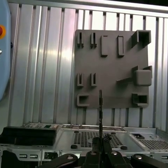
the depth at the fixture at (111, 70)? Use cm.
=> 38.0 centimeters
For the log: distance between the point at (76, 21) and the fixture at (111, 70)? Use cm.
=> 17.1 centimeters
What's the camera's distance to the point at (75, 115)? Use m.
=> 0.379 meters
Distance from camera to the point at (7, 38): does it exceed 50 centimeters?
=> no
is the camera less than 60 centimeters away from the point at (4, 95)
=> yes
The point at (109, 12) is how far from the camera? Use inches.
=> 15.6 inches
